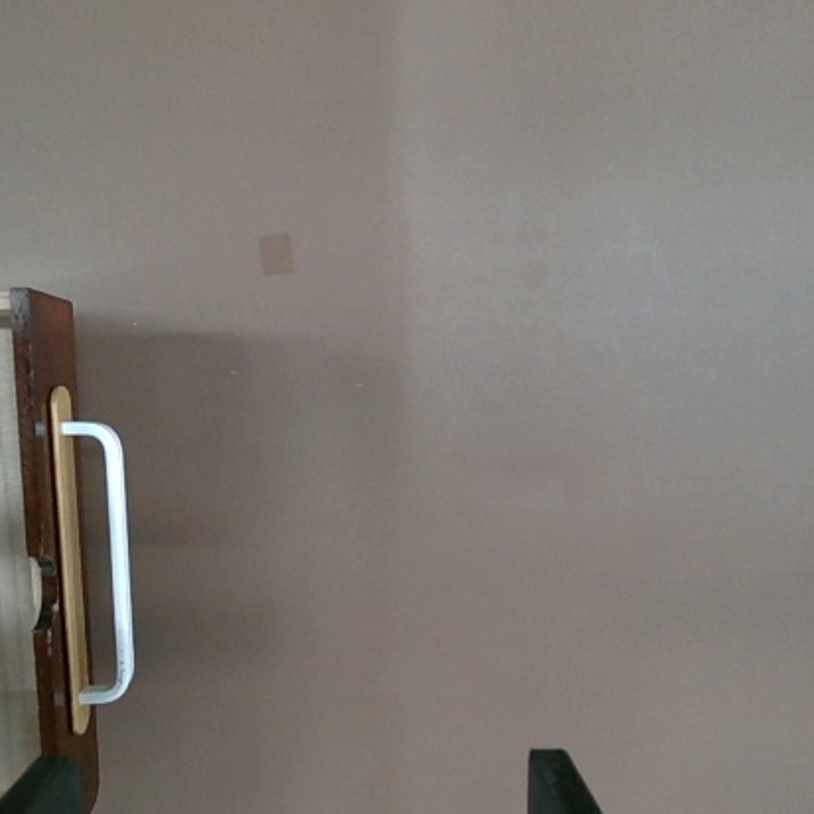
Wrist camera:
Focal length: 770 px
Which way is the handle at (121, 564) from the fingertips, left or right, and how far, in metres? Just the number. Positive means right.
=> -0.123
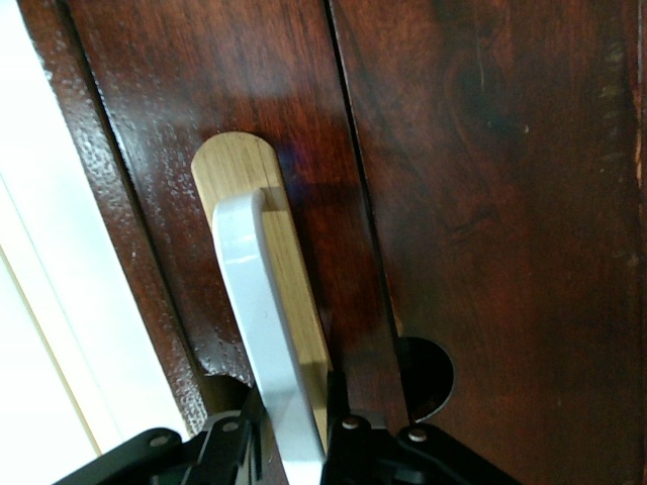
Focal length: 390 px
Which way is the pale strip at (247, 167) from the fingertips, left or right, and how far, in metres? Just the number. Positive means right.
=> -0.016
